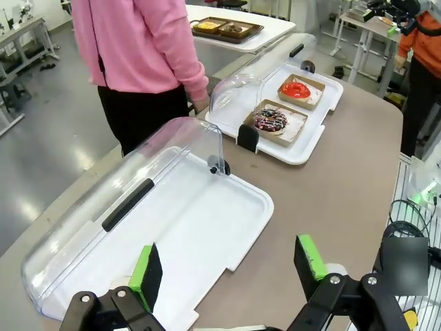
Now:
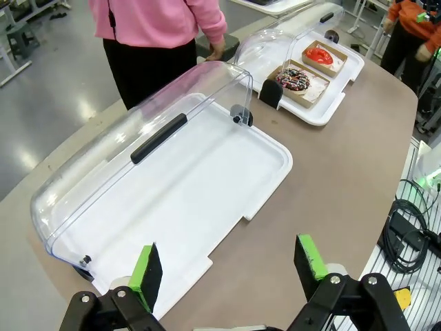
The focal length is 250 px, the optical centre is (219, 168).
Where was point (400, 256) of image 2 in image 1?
[400, 277]
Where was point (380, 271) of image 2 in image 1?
hidden
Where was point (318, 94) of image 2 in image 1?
[296, 131]
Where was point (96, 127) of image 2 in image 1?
[91, 178]
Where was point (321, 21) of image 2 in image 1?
[290, 56]
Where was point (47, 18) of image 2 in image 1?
[37, 69]
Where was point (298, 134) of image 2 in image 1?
[278, 176]
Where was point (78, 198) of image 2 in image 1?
[60, 264]
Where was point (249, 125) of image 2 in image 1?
[227, 173]
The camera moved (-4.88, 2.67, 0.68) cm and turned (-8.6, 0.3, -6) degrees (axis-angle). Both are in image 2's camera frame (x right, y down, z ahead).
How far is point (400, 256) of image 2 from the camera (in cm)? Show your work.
Match in image 1: (400, 277)
Lens distortion: too large to triangulate
Depth by eye ≈ 55.9 cm
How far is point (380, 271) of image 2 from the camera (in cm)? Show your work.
Match in image 1: hidden, so can't triangulate
Depth by eye ≈ 55.4 cm
